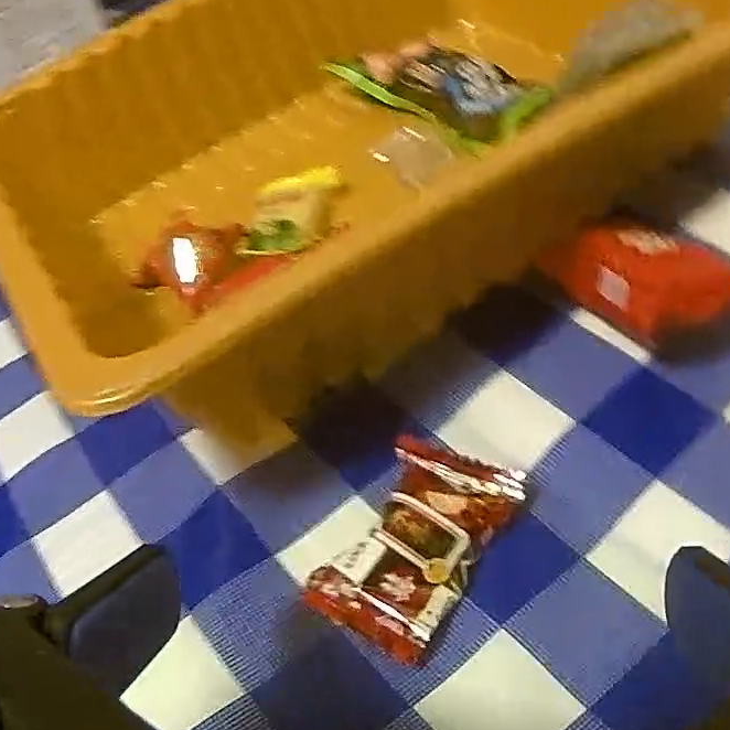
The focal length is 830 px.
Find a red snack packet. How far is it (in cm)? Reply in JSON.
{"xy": [399, 581], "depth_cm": 18.5}
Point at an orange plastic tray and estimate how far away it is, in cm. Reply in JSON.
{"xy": [203, 98], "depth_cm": 33.4}
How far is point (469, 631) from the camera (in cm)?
18.1
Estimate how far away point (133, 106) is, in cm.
31.8
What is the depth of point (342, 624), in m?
0.187
